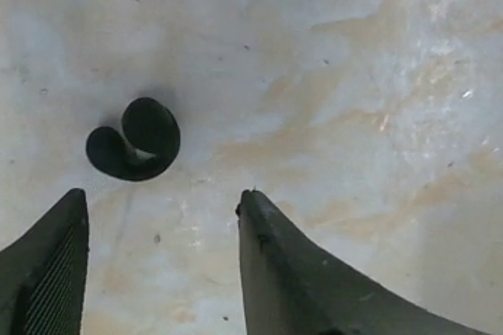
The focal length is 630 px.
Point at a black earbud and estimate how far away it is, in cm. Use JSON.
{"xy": [134, 158], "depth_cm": 18.0}
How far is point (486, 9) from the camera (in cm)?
17.4
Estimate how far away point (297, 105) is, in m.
0.183
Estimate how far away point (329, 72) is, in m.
0.180
